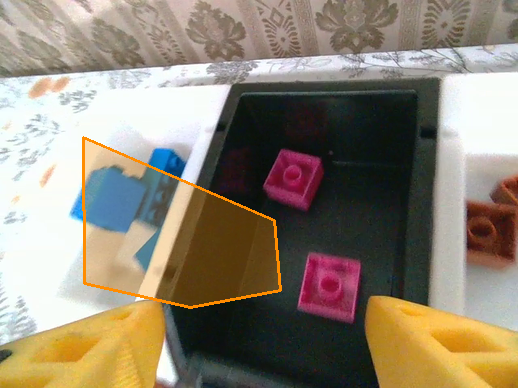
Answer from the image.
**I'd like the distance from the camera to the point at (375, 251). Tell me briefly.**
Roughly 20.4 cm.

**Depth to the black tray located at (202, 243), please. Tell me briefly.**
Estimated at 17.3 cm.

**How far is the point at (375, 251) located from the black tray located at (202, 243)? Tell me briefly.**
Close to 11.1 cm.

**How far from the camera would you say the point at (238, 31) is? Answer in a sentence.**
It's roughly 31.9 cm from the lens.

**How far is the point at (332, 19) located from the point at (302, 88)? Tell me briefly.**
Straight line: 14.0 cm.

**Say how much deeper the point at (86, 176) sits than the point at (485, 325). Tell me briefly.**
Approximately 16.8 cm.

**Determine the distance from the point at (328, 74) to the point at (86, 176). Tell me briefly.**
Looks like 22.2 cm.

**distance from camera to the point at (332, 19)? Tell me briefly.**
About 28.1 cm from the camera.

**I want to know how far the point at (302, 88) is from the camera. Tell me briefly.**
About 18.4 cm.

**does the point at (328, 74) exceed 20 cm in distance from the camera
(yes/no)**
yes

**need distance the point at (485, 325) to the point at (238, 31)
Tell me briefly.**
approx 32.4 cm

